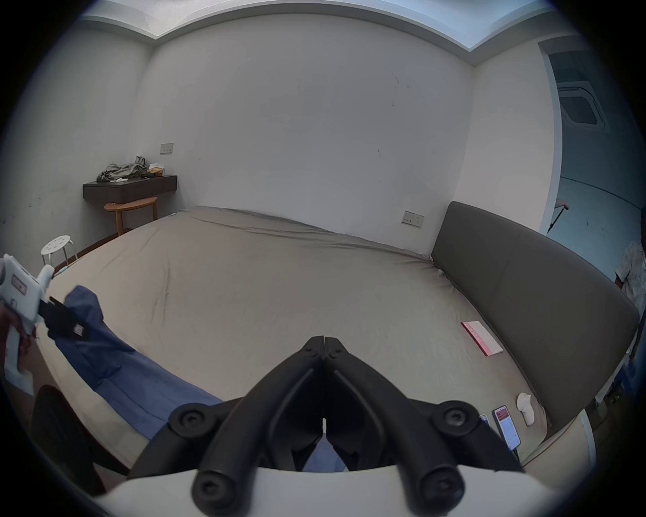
pixel (302, 262) to pixel (254, 221) dist (mm): 573
pixel (406, 265) depth from viewpoint (mm): 1159
measured depth of pixel (314, 180) (mm): 1273
pixel (478, 271) camera depth (mm): 849
farther target (pixel (302, 262), pixel (272, 101)): pixel (272, 101)
measured distance pixel (272, 101) to pixel (276, 218) (mm): 884
depth of pixel (254, 221) (mm): 1225
viewer distance to pixel (276, 218) (mm): 1344
